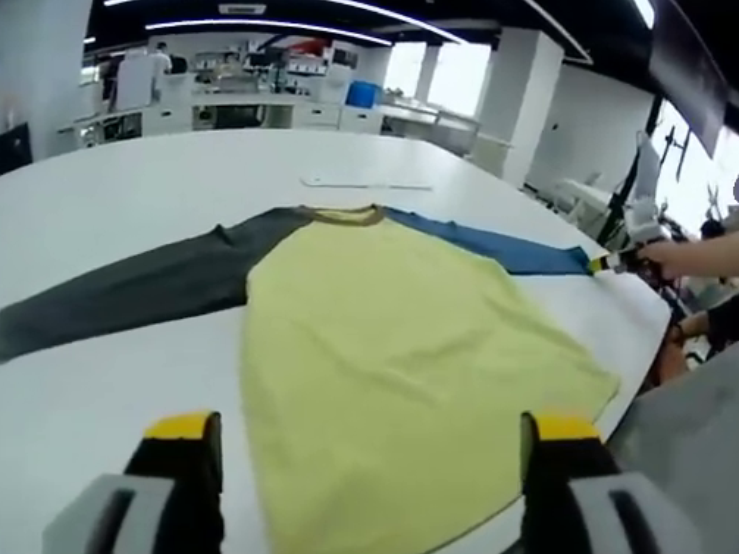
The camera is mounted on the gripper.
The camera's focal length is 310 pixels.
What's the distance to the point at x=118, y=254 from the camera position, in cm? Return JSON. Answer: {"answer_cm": 28.8}
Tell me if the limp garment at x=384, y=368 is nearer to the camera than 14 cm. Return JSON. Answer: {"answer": false}
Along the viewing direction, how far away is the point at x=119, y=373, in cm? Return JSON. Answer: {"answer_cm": 17.6}
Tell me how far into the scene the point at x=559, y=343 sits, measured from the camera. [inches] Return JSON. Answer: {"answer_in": 12.3}
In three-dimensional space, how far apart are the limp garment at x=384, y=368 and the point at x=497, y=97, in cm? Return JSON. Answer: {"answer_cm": 487.8}
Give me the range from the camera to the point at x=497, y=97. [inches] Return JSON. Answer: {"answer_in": 149.1}
